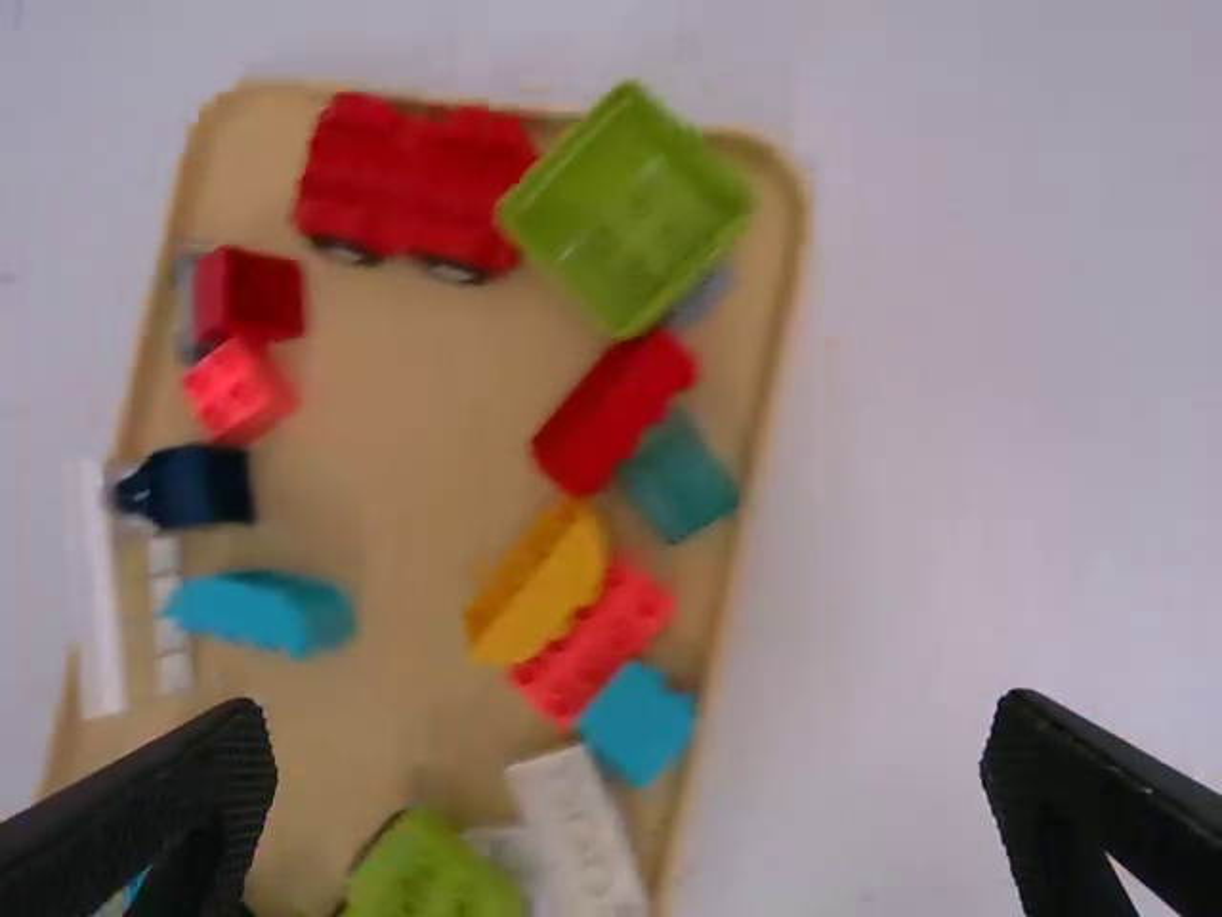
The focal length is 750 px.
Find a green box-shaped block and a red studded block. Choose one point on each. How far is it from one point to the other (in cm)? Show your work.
Green box-shaped block: pixel (631, 209), depth ≈ 25.3 cm
Red studded block: pixel (598, 644), depth ≈ 26.6 cm
Gap across the image ≈ 15.1 cm
Depth gap = 26.6 - 25.3 = 1.3 cm
Straight-line distance = √(gap across the image² + depth gap²) = √(15.1² + 1.3²) = 15.2 cm
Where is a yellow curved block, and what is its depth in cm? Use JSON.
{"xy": [539, 583], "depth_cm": 25.2}
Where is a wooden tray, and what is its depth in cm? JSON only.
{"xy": [421, 419], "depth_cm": 29.9}
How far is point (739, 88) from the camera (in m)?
0.282
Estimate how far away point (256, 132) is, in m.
0.320
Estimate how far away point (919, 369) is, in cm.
26.2
